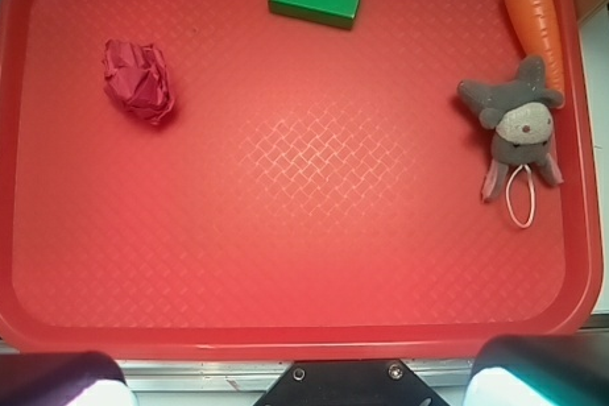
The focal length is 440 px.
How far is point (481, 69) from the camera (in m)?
0.31
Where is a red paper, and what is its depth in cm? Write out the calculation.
Pixel: (139, 82)
Edge pixels: (138, 44), (138, 119)
Size in pixels = 119 - 44 = 75 px
Real size ≈ 5.1 cm
Distance from the camera = focal length * real size / size in pixels = 440 * 5.1 / 75 = 29.9 cm
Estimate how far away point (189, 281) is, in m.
0.30
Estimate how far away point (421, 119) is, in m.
0.31
